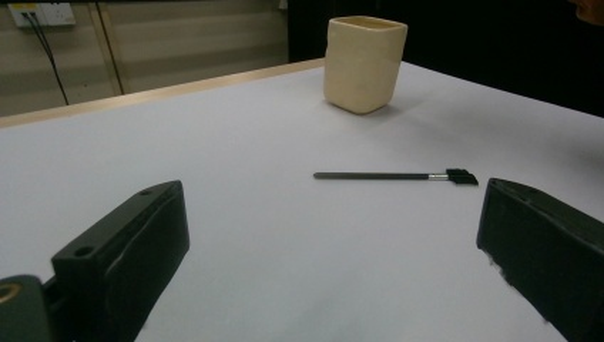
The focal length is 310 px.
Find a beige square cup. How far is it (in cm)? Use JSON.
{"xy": [365, 39], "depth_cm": 36.2}
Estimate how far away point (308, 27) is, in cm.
128.5
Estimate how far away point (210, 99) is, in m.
0.44
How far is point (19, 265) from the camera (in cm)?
19.9
